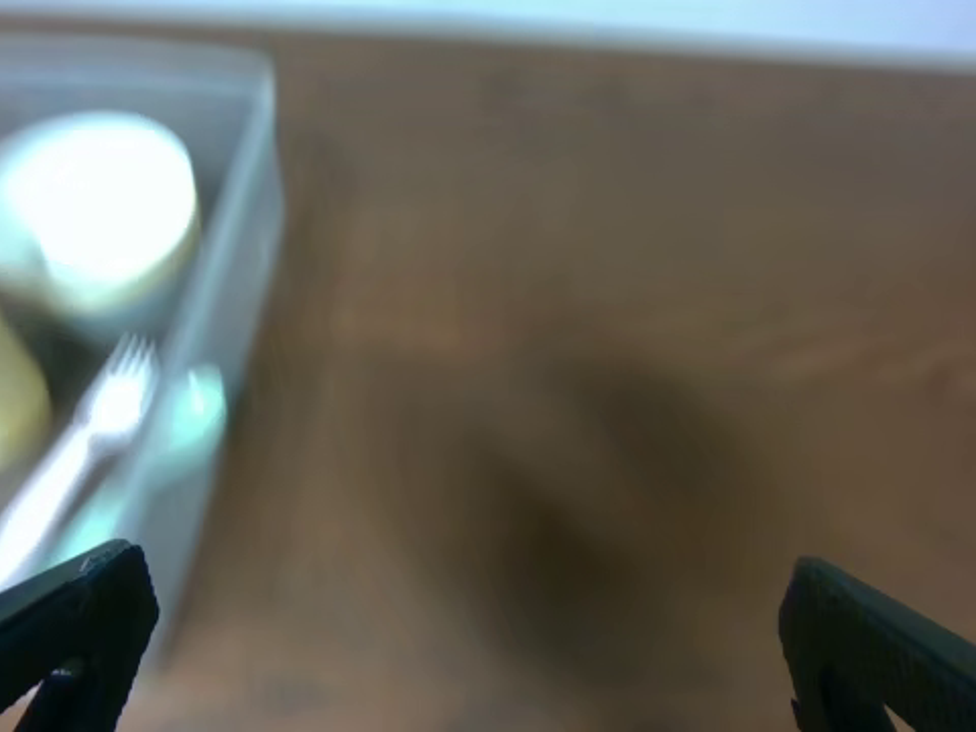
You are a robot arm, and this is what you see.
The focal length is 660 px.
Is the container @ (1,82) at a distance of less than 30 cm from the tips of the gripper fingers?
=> no
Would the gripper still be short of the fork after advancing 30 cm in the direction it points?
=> no
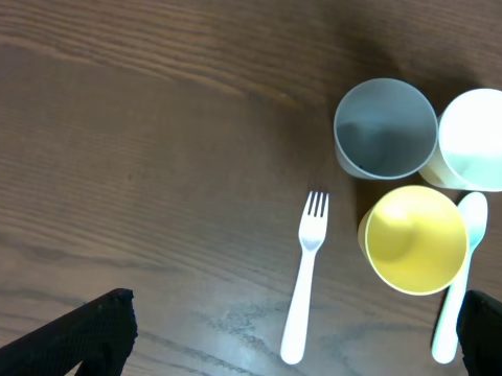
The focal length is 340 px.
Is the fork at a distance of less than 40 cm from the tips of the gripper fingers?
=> yes
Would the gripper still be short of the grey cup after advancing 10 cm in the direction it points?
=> yes
